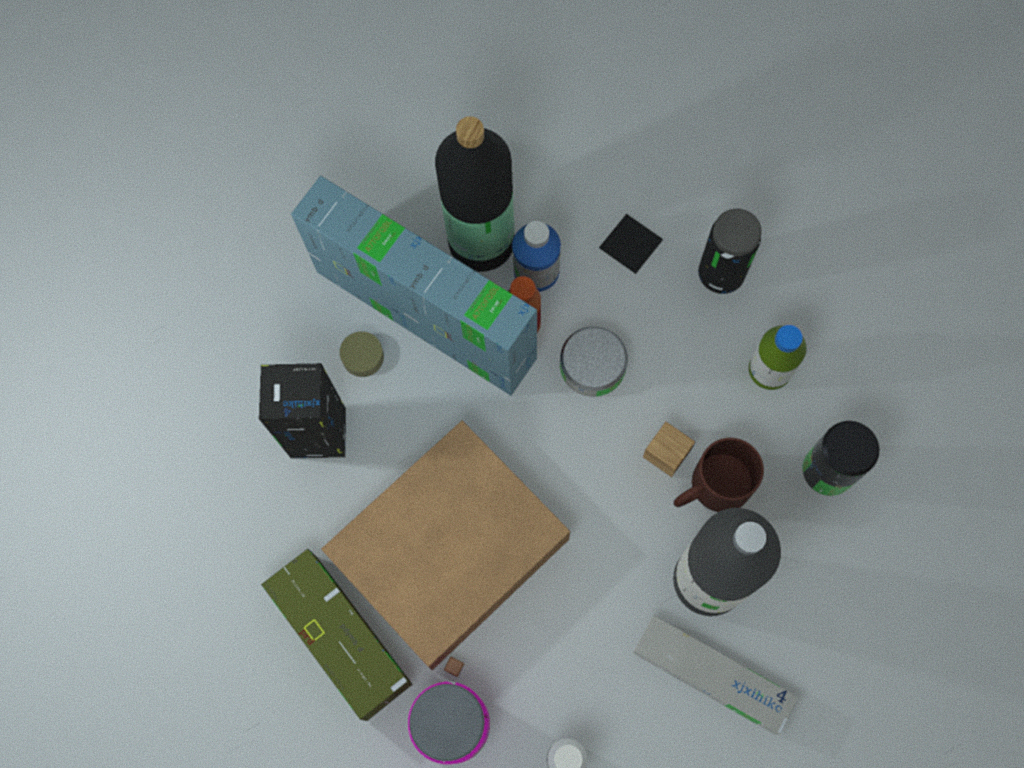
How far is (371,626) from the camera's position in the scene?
1541 millimetres

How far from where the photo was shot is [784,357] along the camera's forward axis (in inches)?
59.70

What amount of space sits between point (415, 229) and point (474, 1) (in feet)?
1.153

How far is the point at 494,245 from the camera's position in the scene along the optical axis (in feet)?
5.227

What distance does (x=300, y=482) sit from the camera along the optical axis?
5.224 feet

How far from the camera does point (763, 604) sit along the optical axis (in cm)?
154.0

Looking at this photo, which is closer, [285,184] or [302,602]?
[302,602]

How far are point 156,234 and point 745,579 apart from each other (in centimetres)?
90.2

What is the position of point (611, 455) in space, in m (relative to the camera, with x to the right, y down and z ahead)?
(0.124, 0.089, 1.595)

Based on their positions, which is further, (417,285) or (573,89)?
(573,89)

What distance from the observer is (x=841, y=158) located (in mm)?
1704

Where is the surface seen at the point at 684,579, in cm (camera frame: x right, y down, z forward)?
(19.6, 22.2, 144.8)

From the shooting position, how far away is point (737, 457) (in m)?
1.581

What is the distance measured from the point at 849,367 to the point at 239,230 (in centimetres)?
81.3

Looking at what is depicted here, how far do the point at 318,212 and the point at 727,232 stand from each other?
1.589 feet

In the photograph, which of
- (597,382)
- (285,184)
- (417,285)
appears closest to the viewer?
(417,285)

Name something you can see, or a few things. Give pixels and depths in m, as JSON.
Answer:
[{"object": "can", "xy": [593, 361], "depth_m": 1.593}]

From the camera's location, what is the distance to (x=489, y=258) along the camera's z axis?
5.337ft
